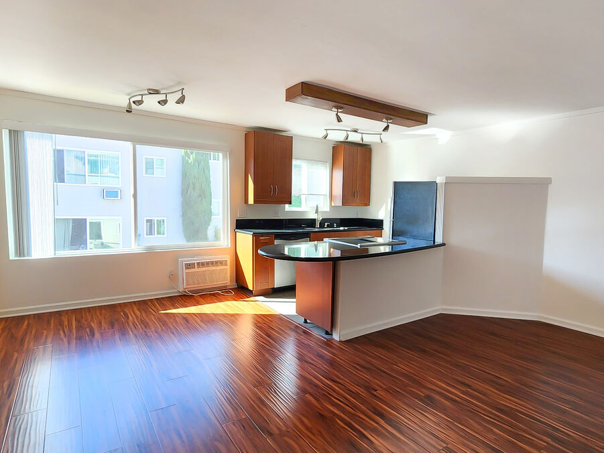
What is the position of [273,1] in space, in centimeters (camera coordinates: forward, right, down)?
(197, -13, -120)

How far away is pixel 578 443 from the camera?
184cm

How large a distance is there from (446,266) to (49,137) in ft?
15.7

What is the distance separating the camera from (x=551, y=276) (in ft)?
12.5

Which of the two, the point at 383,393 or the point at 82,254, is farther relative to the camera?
the point at 82,254

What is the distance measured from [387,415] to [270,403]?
0.77 meters

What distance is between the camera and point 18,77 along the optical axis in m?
3.68

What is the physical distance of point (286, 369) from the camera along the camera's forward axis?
287 cm

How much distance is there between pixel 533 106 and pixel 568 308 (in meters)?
2.25

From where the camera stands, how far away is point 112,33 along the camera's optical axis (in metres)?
2.55

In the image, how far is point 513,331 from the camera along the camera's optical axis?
3.58 metres

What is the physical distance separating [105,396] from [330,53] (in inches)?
111

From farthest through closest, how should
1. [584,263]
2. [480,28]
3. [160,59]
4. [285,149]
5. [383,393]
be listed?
[285,149] > [584,263] > [160,59] > [383,393] > [480,28]

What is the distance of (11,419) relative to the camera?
237 cm

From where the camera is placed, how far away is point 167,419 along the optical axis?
2.29 metres

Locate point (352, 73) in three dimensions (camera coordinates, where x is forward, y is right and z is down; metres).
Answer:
(2.97, 0.44, -1.27)

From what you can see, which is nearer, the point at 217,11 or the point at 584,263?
the point at 217,11

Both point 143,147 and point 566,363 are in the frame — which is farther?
point 143,147

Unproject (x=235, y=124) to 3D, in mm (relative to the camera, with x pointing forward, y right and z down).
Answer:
(5367, -906, -1457)

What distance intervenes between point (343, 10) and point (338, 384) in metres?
2.44

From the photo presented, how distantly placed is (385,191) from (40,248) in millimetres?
4839

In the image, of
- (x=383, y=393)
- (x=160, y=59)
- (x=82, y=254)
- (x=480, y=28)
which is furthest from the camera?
(x=82, y=254)

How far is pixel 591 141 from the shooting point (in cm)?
345
